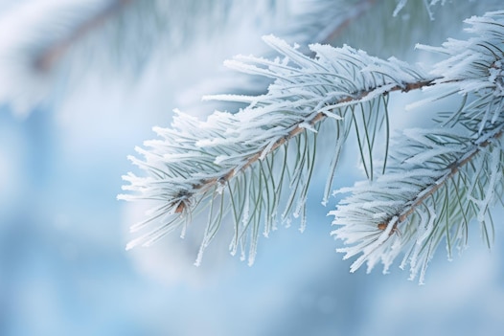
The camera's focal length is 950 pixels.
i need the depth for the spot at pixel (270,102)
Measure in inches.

18.6

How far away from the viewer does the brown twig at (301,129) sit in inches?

18.6

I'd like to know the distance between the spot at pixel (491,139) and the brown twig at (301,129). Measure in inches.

4.0

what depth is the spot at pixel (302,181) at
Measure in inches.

20.5

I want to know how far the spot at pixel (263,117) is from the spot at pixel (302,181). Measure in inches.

2.6

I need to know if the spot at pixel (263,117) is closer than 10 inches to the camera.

Nope

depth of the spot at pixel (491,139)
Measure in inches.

19.3

